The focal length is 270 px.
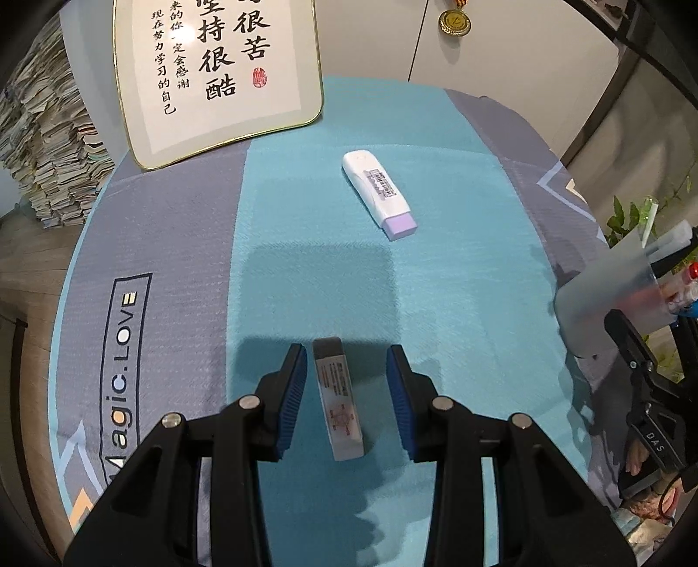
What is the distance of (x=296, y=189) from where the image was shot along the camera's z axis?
0.613 feet

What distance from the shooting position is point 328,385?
4.87 inches

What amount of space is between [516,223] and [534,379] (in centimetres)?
13.2

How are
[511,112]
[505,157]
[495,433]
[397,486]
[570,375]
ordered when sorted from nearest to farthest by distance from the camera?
[495,433] → [397,486] → [570,375] → [505,157] → [511,112]

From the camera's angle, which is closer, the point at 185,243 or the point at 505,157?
the point at 185,243

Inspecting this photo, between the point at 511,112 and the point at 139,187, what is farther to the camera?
the point at 511,112

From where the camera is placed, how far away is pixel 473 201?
20.1 centimetres

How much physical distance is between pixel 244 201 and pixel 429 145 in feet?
0.58

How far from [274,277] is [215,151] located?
5.84 inches

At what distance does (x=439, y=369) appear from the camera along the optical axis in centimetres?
14.2

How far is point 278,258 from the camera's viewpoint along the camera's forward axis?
162 mm

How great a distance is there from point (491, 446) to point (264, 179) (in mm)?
213

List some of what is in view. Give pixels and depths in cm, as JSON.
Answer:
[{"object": "small grey-tipped eraser", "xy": [338, 401], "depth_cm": 12.1}, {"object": "framed calligraphy board", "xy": [217, 73], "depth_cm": 15.7}]

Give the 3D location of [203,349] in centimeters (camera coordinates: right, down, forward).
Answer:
(-8.4, 3.7, 13.3)

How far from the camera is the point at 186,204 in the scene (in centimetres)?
17.4

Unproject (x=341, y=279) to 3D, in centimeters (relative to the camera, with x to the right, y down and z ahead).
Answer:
(-0.5, -0.3, 16.0)

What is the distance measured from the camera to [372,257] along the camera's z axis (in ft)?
0.55

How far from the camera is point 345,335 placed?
0.15m
